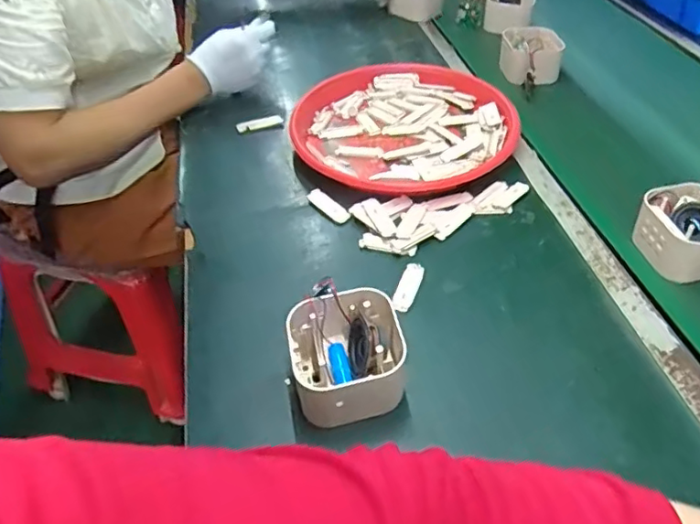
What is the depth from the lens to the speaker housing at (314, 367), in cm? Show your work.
Edges: (332, 283), (331, 428)
True size across the view: about 12.0 cm
Size in pixels = sqrt((332 - 331)^2 + (428 - 283)^2) = 145 px
Focal length: about 580 px
Depth = focal length * true size / size in pixels = 580 * 12.0 / 145 = 48.0 cm
